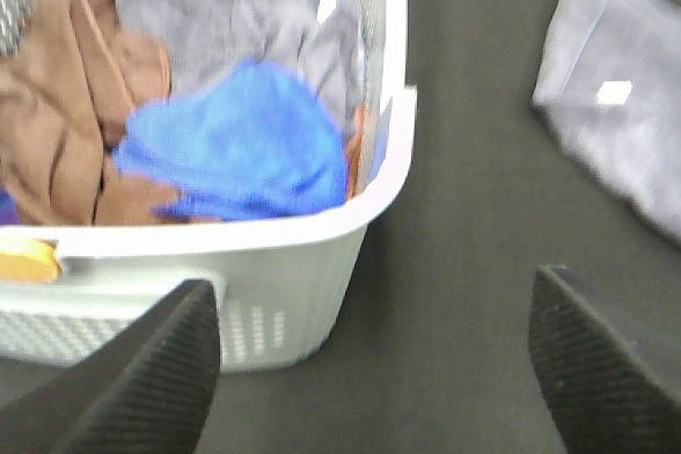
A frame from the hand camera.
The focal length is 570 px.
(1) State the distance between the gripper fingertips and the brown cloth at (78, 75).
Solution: It measures 337 mm.
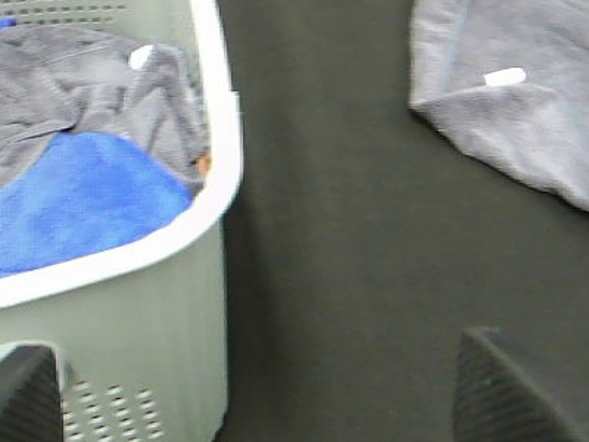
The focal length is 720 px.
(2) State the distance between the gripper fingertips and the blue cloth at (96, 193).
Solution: It measures 310 mm.
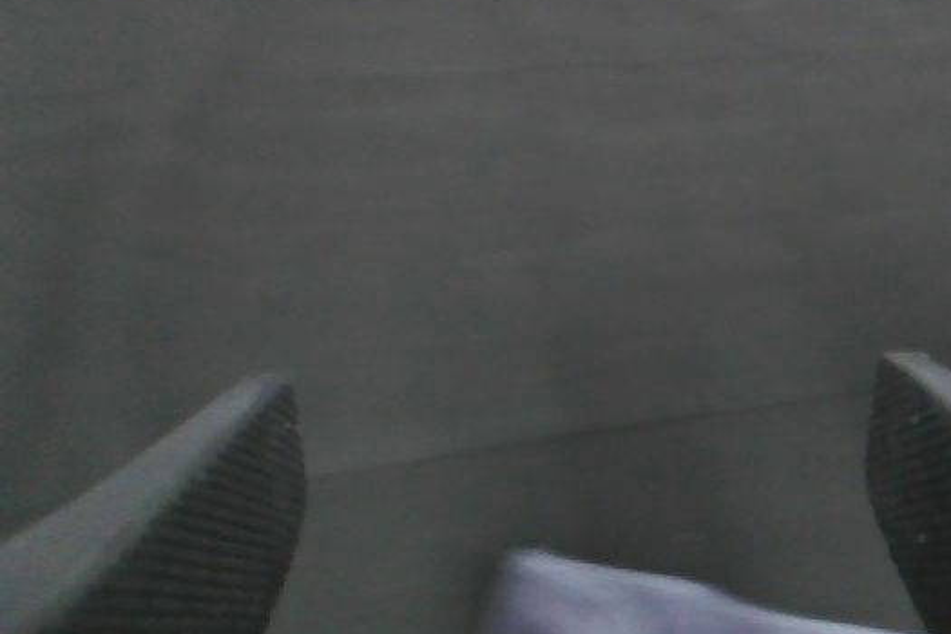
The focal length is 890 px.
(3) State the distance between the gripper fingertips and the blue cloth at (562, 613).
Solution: It measures 307 mm.
